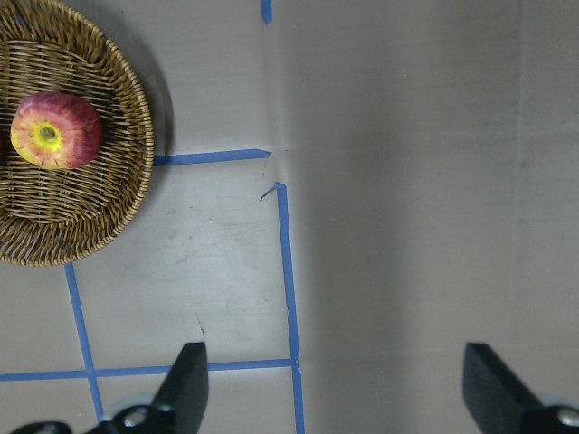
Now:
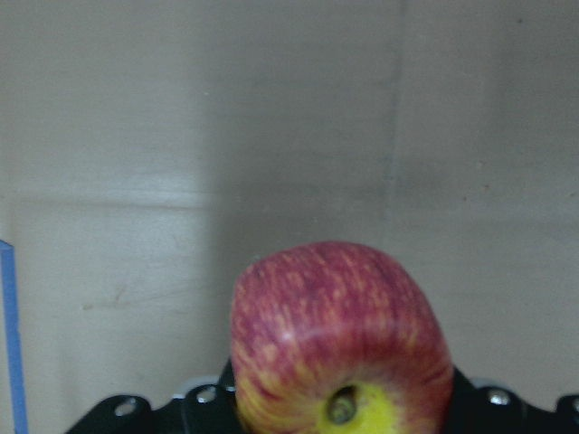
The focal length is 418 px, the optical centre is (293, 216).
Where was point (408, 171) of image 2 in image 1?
[538, 115]
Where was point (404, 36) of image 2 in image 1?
[533, 42]
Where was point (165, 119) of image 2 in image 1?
[403, 102]
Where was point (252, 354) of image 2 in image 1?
moved
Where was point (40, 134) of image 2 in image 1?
[333, 118]
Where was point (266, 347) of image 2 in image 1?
moved
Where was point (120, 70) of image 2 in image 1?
[379, 78]
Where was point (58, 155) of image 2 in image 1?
[344, 129]
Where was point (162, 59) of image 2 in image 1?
[402, 69]
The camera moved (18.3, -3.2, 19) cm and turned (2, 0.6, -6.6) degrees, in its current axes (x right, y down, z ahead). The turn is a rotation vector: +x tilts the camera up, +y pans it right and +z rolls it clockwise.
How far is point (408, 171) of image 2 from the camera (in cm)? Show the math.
Match in image 1: (538, 115)
Lens distortion: small
With the camera's turn undone = (538, 115) rotated by (-2, -0.6, 6.6) degrees = (540, 159)
Shift in x = 540 - 408 = 132 px
Pixels from centre = 540 - 293 = 247 px
Depth = (focal length × move right - pixels from centre × move ahead) / shift = (418 × 18.3 - 247 × 19) / 132 = (7649.4 - 4693) / 132 = 2956.4 / 132 = 22.4 cm
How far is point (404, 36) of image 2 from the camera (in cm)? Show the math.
Match in image 1: (533, 42)
Lens distortion: small
With the camera's turn undone = (533, 42) rotated by (-2, -0.6, 6.6) degrees = (541, 88)
Shift in x = 541 - 404 = 137 px
Pixels from centre = 541 - 293 = 248 px
Depth = (focal length × move right - pixels from centre × move ahead) / shift = (418 × 18.3 - 248 × 19) / 137 = (7649.4 - 4712) / 137 = 2937.4 / 137 = 21.4 cm
